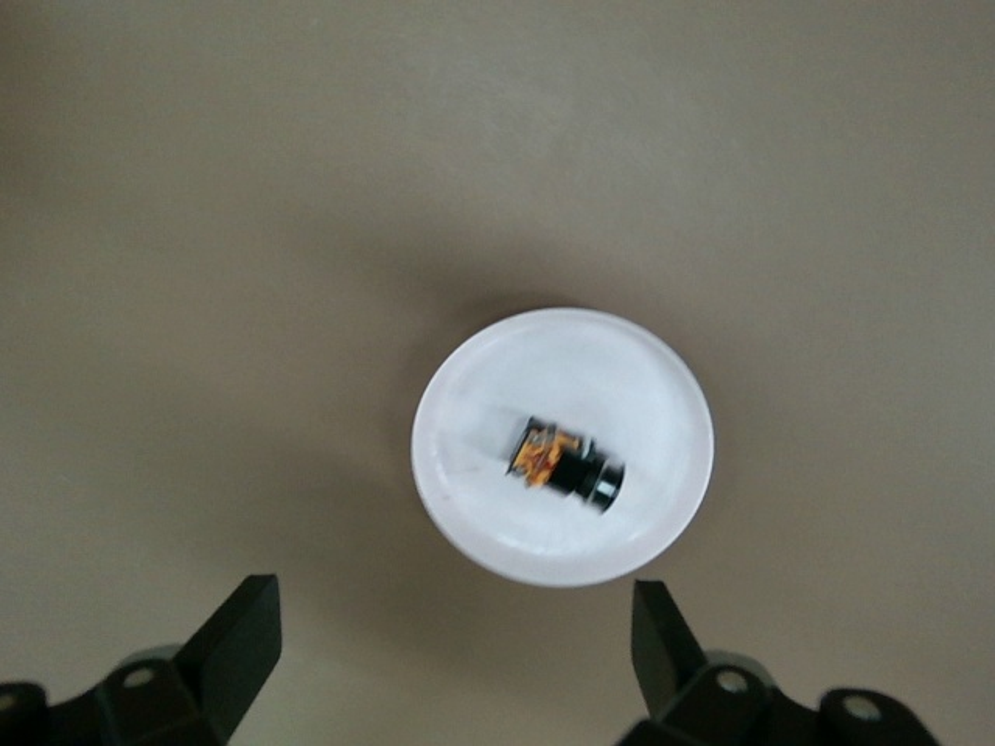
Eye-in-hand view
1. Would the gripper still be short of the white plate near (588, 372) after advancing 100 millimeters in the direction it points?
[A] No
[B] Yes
B
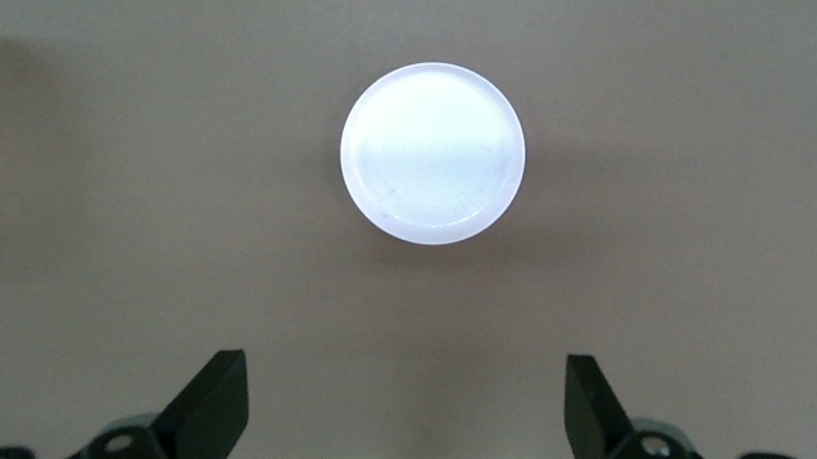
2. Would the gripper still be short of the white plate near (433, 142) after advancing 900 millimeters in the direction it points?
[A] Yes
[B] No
B
